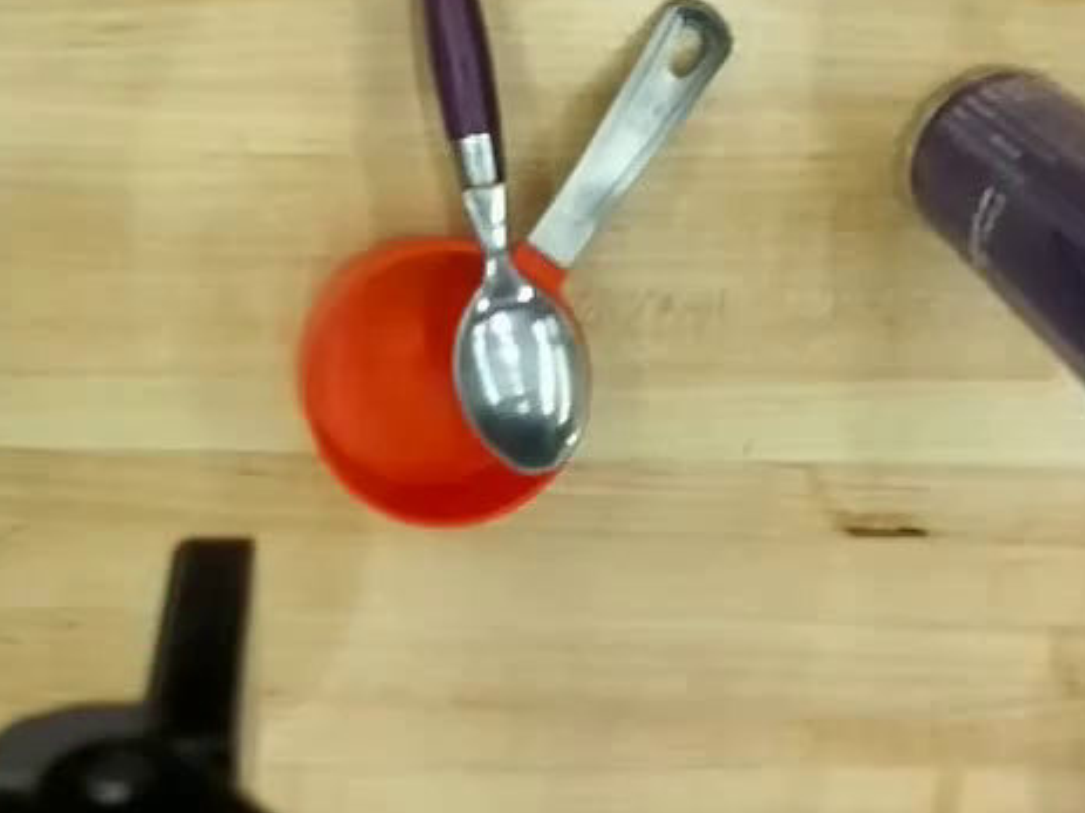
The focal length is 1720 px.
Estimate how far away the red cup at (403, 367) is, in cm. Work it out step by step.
Real size ≈ 7.5 cm
Opposite edges: (365, 250), (456, 526)
Size in the image = √((456 − 365)² + (526 − 250)²) = 291 px
Distance = focal length × real size / size in the image = 1720 × 7.5 / 291 = 44.3 cm
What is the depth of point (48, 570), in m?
0.499
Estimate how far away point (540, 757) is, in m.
0.539
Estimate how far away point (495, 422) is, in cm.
42.4
